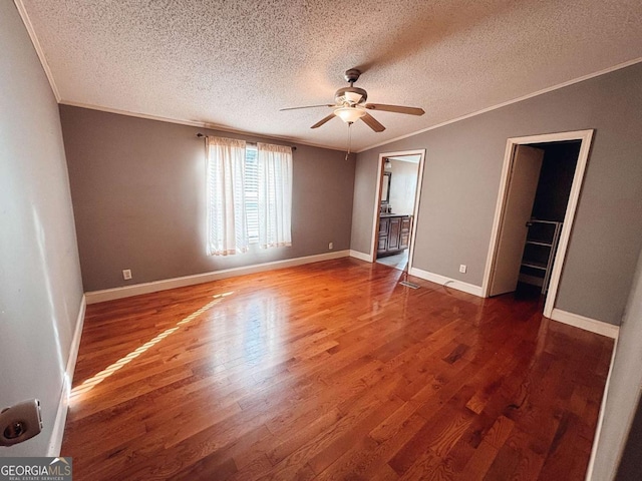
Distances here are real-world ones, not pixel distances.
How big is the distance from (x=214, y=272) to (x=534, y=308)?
168 inches

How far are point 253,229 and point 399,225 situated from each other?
10.7 feet

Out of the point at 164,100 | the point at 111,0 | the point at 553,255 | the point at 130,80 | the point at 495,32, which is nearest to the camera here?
the point at 111,0

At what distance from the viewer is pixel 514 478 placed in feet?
4.08

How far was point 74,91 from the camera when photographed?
2.30 metres

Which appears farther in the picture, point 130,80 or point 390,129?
point 390,129

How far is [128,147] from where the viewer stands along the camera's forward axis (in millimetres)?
2852

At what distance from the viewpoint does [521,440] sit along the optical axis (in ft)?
4.72

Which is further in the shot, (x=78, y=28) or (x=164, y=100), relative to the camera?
(x=164, y=100)

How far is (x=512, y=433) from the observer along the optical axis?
148 cm

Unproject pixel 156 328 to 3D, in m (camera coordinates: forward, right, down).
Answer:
(2.43, -1.55, 0.83)

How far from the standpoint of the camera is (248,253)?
404 centimetres

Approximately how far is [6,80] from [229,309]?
7.57ft

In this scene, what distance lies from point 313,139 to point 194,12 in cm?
278

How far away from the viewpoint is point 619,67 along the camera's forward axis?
239 centimetres

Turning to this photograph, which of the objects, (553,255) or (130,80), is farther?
(553,255)

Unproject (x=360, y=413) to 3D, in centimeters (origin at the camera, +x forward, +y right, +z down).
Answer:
(158, 24, 107)

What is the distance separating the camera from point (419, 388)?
181cm

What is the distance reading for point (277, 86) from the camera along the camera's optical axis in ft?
7.93

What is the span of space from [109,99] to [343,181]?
3553 mm

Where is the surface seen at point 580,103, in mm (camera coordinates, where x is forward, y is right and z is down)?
(2633, 2656, -1403)

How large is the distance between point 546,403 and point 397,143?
382 cm

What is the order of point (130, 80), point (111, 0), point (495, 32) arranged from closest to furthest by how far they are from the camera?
point (111, 0) → point (495, 32) → point (130, 80)
